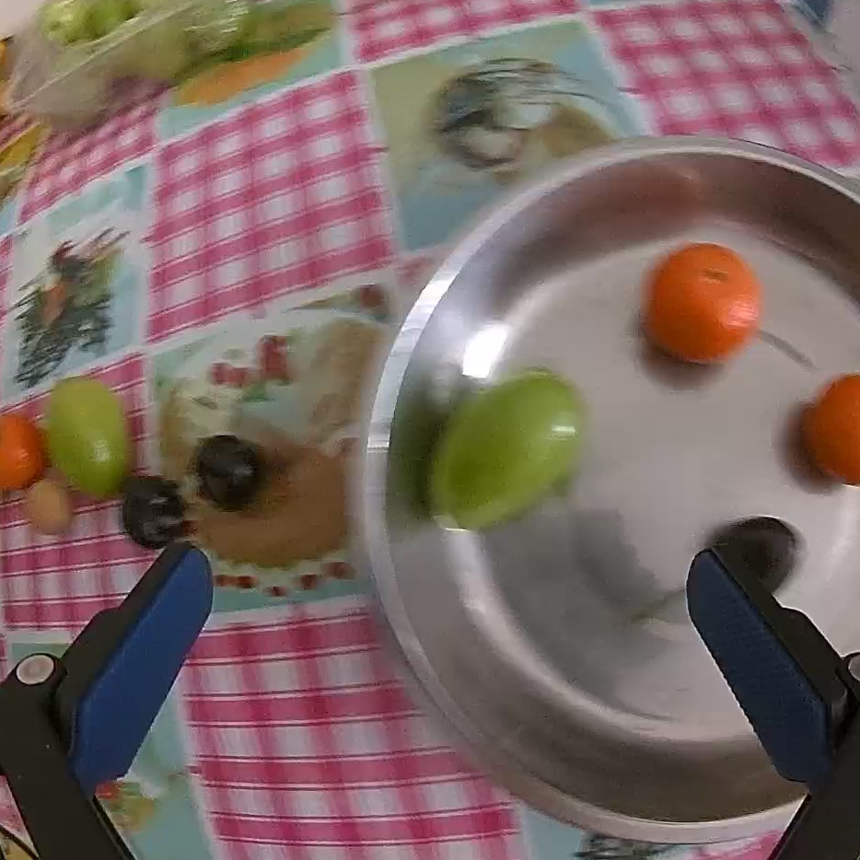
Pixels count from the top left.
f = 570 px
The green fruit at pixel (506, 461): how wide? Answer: Roughly 5.2 centimeters.
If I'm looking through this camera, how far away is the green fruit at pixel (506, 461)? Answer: Its depth is about 16.1 centimeters.
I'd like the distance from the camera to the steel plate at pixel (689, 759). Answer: It's roughly 14.2 centimeters from the lens.
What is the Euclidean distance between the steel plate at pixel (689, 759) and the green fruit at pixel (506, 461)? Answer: Around 11.8 centimeters.
